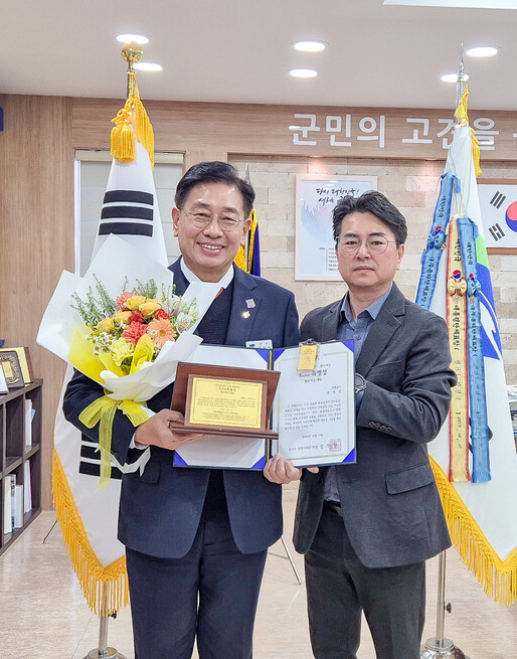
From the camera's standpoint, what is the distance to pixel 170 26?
323cm

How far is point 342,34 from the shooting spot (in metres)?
3.32

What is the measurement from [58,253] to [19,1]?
2020mm

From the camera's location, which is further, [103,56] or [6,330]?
[6,330]

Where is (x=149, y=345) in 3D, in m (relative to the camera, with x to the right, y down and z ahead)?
(-0.23, 0.03, 1.52)

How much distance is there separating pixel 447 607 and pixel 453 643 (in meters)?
0.17

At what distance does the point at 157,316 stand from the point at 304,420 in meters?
0.43

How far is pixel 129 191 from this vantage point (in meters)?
2.56

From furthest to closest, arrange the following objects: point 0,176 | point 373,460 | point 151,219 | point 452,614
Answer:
point 0,176, point 452,614, point 151,219, point 373,460

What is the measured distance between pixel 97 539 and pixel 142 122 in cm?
154

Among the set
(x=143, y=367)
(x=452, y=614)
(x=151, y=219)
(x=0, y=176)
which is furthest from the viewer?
(x=0, y=176)

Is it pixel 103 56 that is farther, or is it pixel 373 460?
pixel 103 56

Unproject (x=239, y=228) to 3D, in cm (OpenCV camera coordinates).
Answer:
(-5, -25, 177)

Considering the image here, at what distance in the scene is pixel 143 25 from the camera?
3.22m

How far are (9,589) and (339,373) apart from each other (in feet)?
8.50

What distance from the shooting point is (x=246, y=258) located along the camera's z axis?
3.90 metres

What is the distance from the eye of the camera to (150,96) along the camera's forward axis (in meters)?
4.57

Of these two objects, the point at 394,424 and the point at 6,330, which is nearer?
the point at 394,424

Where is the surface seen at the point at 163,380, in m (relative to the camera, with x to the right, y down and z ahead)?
(-0.21, 0.11, 1.62)

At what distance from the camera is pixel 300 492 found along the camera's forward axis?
2.00 m

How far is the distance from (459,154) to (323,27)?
3.18 ft

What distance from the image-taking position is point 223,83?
13.9ft

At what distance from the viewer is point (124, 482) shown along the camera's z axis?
182 centimetres
